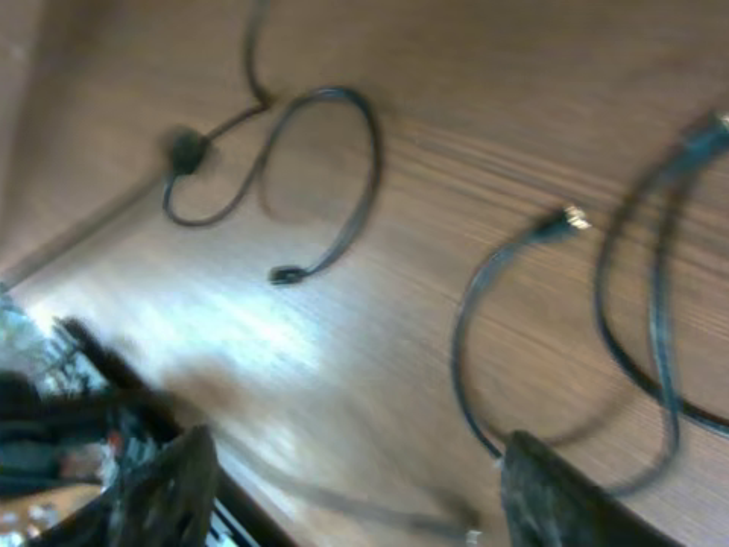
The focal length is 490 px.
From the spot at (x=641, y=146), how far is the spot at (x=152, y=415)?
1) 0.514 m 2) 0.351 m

1) 0.514 m

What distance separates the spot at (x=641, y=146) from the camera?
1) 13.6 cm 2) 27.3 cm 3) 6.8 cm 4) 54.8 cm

2) 27.3 cm

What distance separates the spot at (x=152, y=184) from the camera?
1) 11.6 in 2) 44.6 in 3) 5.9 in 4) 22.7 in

4) 22.7 in

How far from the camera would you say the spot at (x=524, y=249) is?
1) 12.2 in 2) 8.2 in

1) 12.2 in

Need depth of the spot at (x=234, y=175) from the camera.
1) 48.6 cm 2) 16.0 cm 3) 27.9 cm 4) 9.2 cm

1) 48.6 cm

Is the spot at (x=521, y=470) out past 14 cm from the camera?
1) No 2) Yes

1) No

